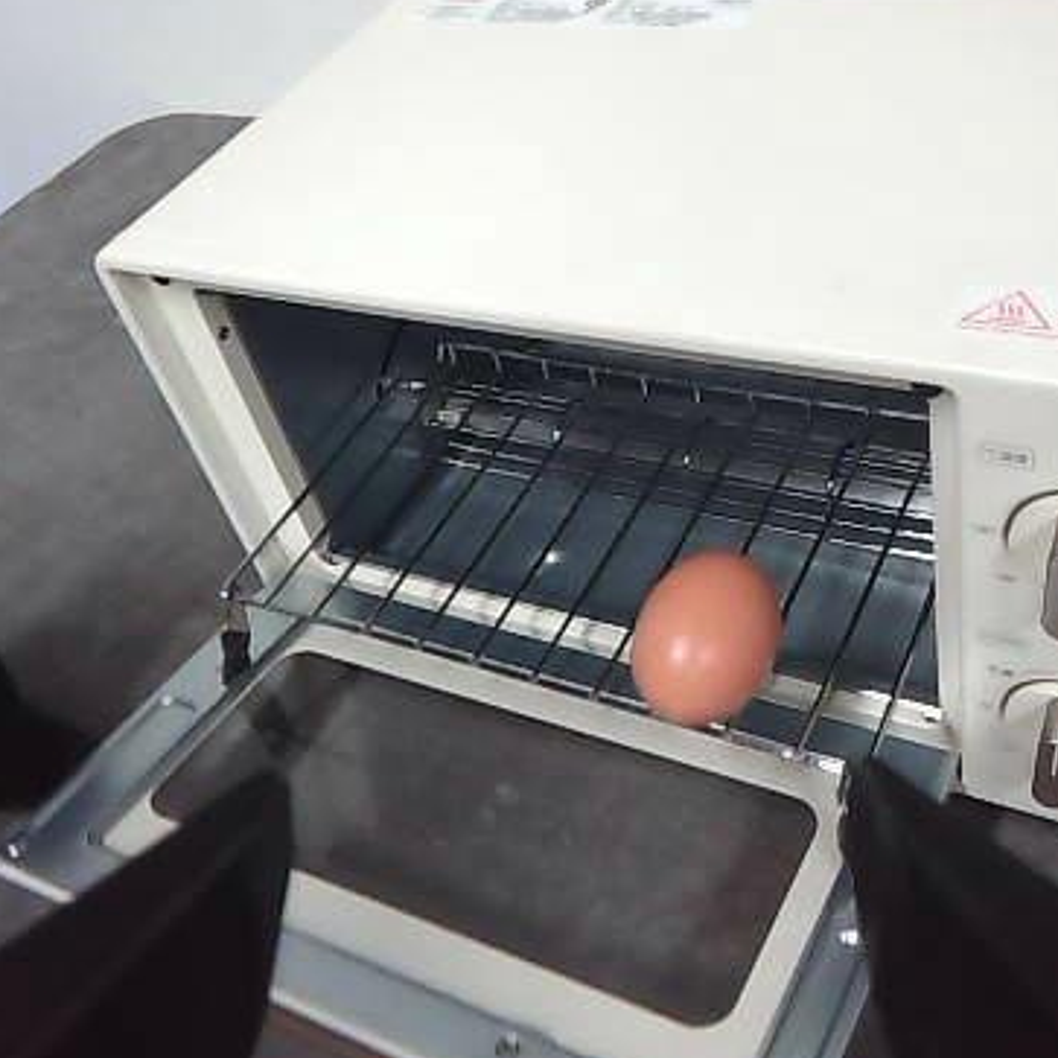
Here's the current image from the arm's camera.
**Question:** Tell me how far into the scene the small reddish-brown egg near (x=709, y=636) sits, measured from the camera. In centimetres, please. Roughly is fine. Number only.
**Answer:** 41

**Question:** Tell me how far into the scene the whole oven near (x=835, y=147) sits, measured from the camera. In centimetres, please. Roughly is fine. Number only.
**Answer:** 40

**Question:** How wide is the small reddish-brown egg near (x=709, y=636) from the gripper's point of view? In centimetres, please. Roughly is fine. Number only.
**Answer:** 4

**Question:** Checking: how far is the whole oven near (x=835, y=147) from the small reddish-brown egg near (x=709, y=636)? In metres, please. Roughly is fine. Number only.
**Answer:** 0.16

